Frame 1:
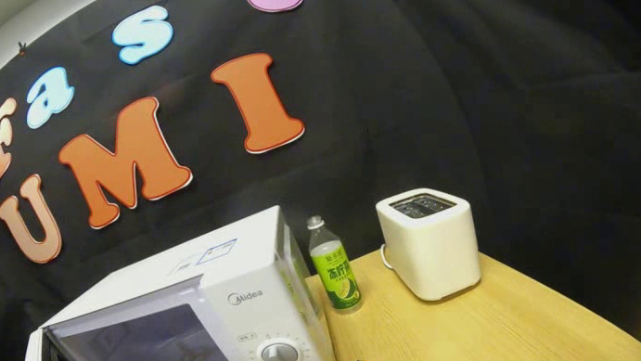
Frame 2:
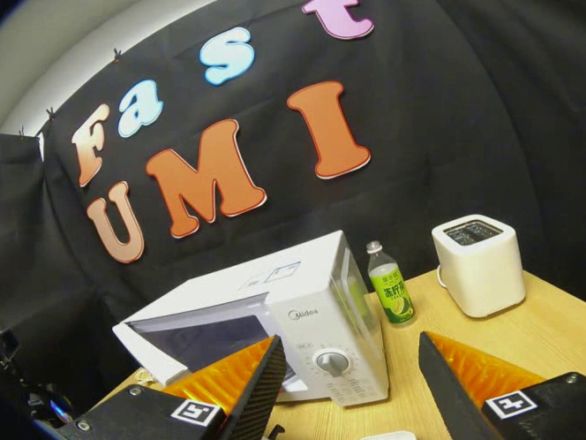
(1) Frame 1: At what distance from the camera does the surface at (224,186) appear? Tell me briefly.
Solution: The camera depth at the surface at (224,186) is 30.9 in.
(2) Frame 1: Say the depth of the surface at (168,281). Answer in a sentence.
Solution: The range from the camera to the surface at (168,281) is 11.7 in.
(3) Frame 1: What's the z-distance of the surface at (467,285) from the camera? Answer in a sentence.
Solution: The photo places the surface at (467,285) at a depth of 17.3 in.
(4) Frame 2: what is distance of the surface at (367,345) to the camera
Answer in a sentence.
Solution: The photo places the surface at (367,345) at a depth of 13.4 in.
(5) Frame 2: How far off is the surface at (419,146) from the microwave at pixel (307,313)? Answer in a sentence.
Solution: The direct distance between the microwave at pixel (307,313) and the surface at (419,146) works out to 26.3 in.
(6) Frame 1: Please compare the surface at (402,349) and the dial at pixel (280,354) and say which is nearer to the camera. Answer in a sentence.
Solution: Of the surface at (402,349) and the dial at pixel (280,354), nearest the camera position is the dial at pixel (280,354).
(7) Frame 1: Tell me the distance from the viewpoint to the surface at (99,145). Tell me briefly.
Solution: The camera depth at the surface at (99,145) is 27.7 in.
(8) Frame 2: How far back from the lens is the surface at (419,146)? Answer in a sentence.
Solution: The z-distance from the camera to the surface at (419,146) is 29.3 in.
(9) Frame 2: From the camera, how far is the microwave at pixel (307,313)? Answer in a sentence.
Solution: Measured from the camera, the microwave at pixel (307,313) is 12.3 in away.
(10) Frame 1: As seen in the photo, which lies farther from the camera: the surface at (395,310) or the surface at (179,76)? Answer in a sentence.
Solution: Measured from the camera, the farther of the surface at (395,310) and the surface at (179,76) is the surface at (179,76).
